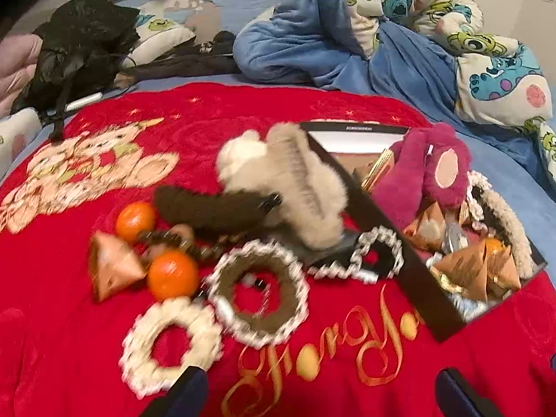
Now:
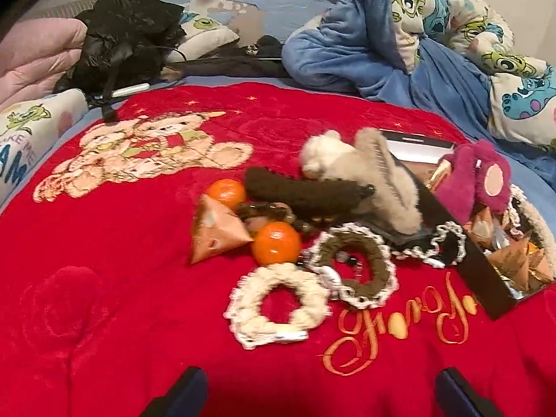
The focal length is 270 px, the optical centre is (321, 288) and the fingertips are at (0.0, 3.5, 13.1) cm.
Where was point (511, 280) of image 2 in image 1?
[465, 290]
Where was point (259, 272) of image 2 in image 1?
[150, 311]
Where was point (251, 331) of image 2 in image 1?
[142, 380]
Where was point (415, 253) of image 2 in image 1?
[332, 271]
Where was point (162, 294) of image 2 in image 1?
[74, 337]
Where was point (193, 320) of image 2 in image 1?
[98, 365]
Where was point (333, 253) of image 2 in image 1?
[235, 279]
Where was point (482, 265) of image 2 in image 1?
[423, 277]
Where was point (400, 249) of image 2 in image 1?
[318, 266]
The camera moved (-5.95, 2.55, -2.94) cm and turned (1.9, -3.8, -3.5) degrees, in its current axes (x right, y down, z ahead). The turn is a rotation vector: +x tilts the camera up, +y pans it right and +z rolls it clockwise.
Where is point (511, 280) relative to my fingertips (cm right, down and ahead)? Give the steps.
In image 1: (465, 290)
Lens distortion: too large to triangulate
Estimated depth ≈ 22.6 cm
Right of the camera ≈ 19.4 cm
Down from the camera ≈ -0.9 cm
Offset = (right, down, depth) - fingertips = (19.4, -0.9, 22.6) - (0.0, 3.5, 13.1) = (19.4, -4.4, 9.5) cm
Between the fingers? no
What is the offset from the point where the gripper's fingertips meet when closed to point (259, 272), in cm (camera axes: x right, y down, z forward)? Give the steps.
In image 1: (150, 311)
Lens distortion: too large to triangulate
Estimated depth ≈ 18.9 cm
Right of the camera = (x - centre x) · depth / focal length = (259 - 321) · 18.9 / 270 = -4.3 cm
Down from the camera = (y - centre y) · depth / focal length = (272 - 288) · 18.9 / 270 = -1.1 cm
Offset = (right, down, depth) - fingertips = (-4.3, -1.1, 18.9) - (0.0, 3.5, 13.1) = (-4.3, -4.6, 5.8) cm
Between the fingers? no
